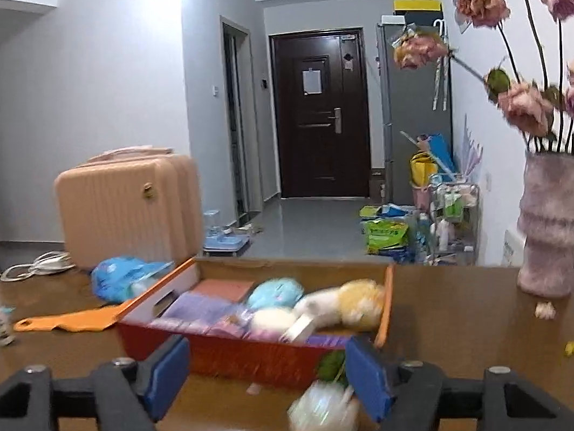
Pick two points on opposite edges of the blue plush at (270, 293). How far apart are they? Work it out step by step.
Actual size ≈ 8.2 cm
Opposite edges: (250, 295), (303, 291)
Size in pixels = √((303 - 250)² + (295 - 291)²) = 53 px
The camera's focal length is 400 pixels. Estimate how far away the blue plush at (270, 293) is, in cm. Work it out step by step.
Distance = focal length · actual size / size in pixels = 400 · 8.2 / 53 = 61.9 cm
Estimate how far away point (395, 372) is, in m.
0.094
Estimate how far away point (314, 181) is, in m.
4.976
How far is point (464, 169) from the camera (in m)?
2.355
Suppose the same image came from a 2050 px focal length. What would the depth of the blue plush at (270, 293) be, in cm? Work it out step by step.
Distance = focal length · actual size / size in pixels = 2050 · 8.2 / 53 = 317.2 cm
